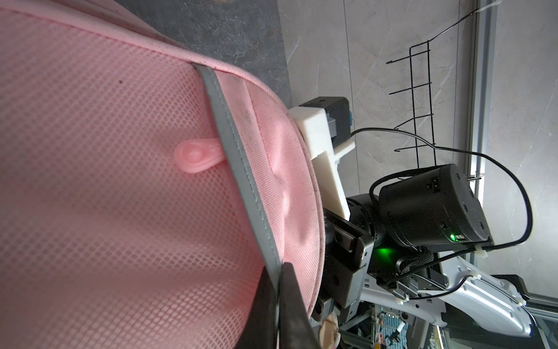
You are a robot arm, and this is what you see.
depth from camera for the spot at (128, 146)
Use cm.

7.5

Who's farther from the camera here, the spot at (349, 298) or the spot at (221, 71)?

spot at (349, 298)

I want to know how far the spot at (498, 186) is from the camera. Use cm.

51.4

